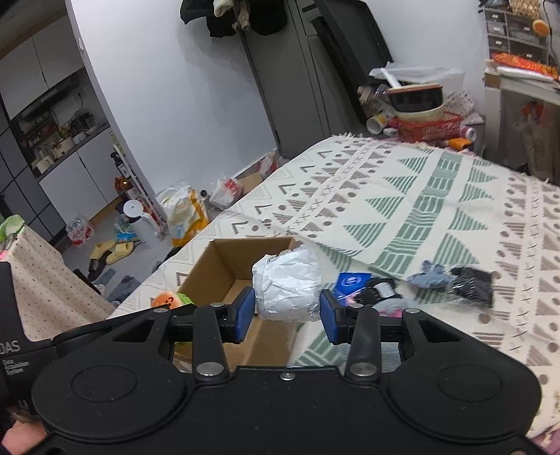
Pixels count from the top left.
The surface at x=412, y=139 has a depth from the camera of 0.621 m.
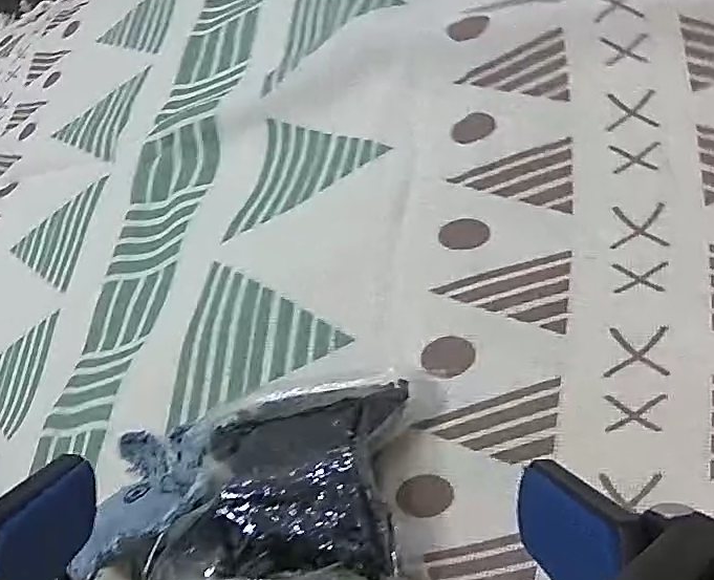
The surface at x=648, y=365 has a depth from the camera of 0.218 m.
